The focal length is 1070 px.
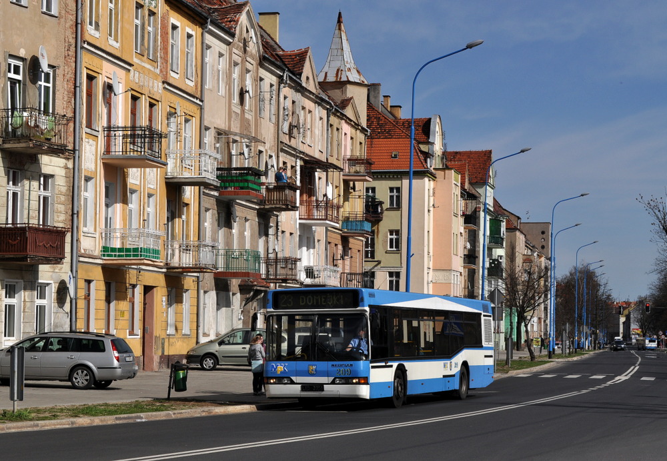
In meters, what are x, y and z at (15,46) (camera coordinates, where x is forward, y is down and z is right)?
(29.52, -5.07, -8.80)

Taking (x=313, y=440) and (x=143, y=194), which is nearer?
(x=313, y=440)

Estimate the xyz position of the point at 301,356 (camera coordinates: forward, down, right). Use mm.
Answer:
(22188, 2610, -658)

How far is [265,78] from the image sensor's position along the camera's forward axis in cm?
5028

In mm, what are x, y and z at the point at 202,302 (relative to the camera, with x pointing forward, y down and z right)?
(42938, 2881, -5266)

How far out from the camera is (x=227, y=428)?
17.8 m

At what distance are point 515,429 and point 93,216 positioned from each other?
19.4 metres

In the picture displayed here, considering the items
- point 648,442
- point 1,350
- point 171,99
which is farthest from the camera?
point 171,99

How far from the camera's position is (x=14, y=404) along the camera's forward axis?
18062mm

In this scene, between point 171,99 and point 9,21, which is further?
point 171,99

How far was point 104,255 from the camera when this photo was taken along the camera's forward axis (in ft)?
112

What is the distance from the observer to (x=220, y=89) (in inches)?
1767

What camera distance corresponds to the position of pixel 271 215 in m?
51.3

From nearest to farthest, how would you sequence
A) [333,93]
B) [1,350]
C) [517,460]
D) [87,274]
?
1. [517,460]
2. [1,350]
3. [87,274]
4. [333,93]

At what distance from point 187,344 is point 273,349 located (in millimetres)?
19659

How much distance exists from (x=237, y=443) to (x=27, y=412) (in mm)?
5238

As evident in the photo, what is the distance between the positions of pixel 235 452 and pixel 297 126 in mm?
41525

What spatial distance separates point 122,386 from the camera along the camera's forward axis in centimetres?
2911

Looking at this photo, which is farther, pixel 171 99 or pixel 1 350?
pixel 171 99

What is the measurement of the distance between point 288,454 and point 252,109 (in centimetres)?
3588

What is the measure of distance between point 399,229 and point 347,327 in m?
55.8

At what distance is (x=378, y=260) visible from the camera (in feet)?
255

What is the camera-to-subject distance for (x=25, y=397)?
75.3ft
